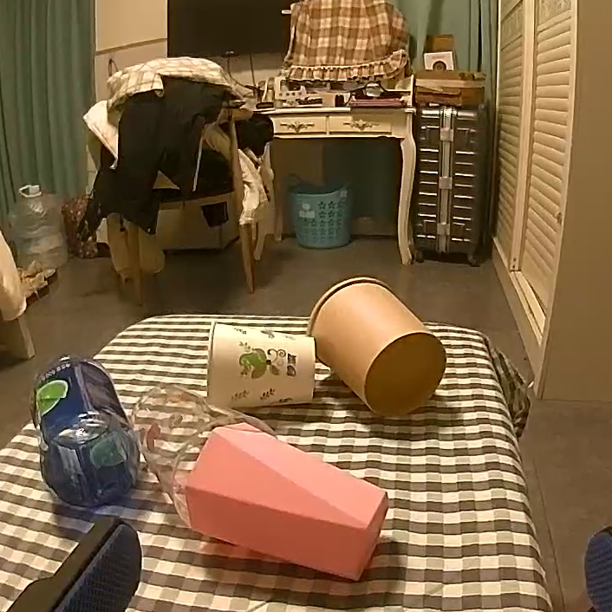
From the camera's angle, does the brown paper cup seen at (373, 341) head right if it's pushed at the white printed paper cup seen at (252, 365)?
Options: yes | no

no

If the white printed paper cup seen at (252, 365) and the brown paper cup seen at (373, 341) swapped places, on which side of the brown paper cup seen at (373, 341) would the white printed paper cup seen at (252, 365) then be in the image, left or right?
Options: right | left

right

